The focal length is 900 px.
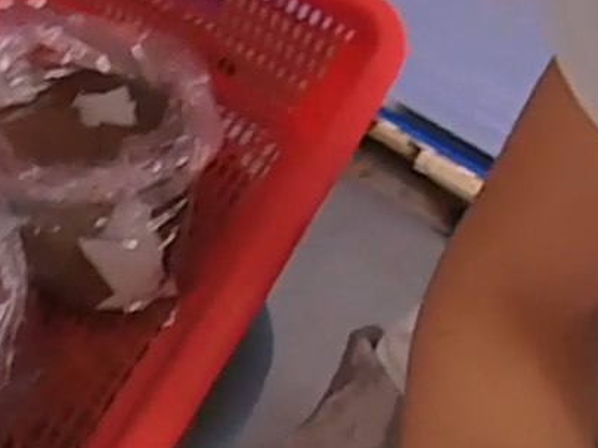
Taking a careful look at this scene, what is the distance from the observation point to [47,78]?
2.092 ft

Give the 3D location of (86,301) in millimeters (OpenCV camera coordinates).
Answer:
(-142, 52, 597)

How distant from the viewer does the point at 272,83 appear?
69.4cm

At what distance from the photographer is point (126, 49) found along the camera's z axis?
0.64 m

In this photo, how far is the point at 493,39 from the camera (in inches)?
47.80

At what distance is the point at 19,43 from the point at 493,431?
42.2 cm

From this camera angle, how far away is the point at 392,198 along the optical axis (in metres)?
1.30

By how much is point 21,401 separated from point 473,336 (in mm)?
323

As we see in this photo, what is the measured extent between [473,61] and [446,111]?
0.08 m

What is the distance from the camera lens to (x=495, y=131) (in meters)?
1.26

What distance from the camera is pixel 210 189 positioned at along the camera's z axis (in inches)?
26.59

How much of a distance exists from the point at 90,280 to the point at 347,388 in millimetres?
191

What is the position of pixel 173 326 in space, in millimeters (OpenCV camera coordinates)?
(-84, 68, 608)

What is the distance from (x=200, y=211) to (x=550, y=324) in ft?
1.17

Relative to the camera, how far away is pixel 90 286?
59.8 cm

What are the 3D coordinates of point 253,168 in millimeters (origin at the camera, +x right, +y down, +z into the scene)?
(-35, -42, 689)

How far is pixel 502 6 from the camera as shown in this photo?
3.899 ft
